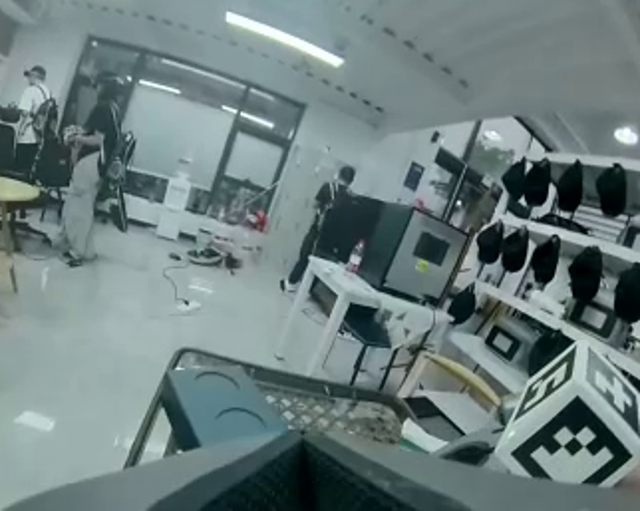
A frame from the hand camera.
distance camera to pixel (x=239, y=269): 3.60 metres
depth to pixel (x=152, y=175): 4.01 metres
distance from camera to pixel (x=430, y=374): 2.44 metres
